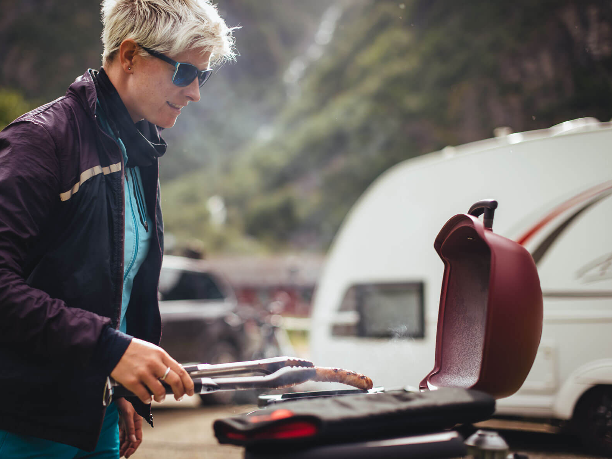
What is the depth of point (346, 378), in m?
1.114
